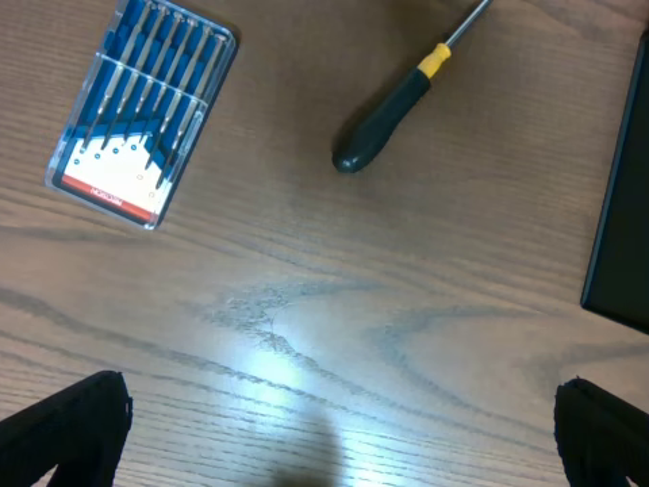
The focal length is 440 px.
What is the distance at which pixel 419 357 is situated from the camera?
0.939 feet

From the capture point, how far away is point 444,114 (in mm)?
277

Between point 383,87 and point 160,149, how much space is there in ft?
0.475

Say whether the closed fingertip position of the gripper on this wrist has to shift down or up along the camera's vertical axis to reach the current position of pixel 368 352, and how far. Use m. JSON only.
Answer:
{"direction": "down", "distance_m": 0.037}

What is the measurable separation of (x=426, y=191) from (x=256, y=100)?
12.2 cm

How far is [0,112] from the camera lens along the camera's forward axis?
0.282m

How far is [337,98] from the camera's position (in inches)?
10.94

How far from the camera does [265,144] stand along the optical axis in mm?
280

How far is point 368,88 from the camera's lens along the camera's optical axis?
0.909 feet

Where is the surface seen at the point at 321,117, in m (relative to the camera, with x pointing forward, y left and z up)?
(0.279, 0.002, 0.080)

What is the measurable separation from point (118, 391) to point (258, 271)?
19.2 cm

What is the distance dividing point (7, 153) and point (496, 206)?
0.313m

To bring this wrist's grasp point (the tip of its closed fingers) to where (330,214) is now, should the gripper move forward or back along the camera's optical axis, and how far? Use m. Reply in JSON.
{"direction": "forward", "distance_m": 0.187}

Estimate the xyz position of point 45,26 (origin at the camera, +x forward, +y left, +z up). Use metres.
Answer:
(0.279, 0.174, 0.135)

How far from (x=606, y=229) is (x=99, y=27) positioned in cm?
34.6

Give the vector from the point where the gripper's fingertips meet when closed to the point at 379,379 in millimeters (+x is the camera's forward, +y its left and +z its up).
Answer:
(193, -33, -56)

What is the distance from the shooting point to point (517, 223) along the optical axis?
0.280 metres

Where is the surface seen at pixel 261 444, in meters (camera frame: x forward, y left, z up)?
(0.292, 0.041, -0.133)

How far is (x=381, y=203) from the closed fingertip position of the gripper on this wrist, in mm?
198

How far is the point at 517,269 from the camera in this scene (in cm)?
28.2

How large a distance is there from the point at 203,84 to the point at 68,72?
0.087 m

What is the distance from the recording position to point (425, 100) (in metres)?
0.277
